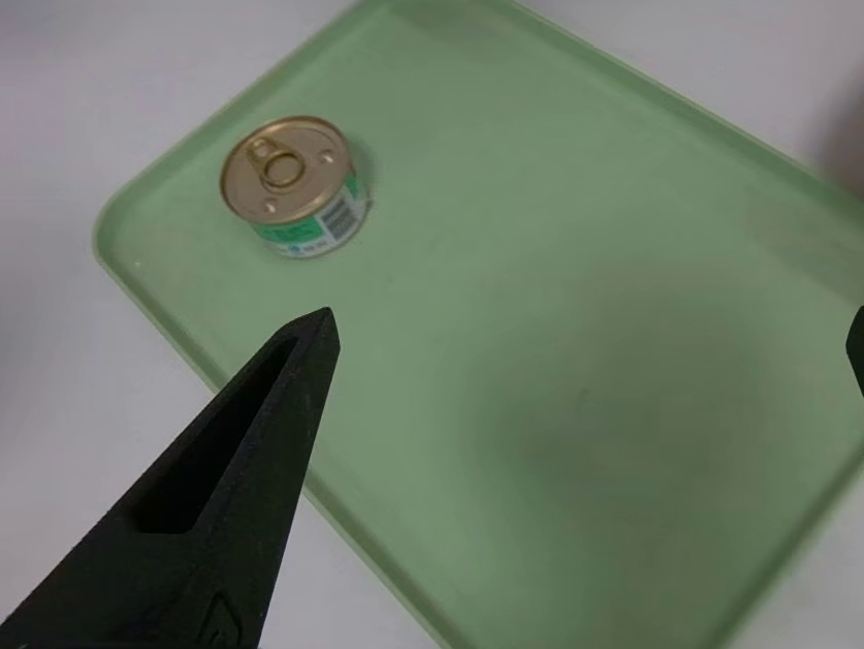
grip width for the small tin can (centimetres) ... 6.1
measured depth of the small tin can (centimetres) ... 33.0
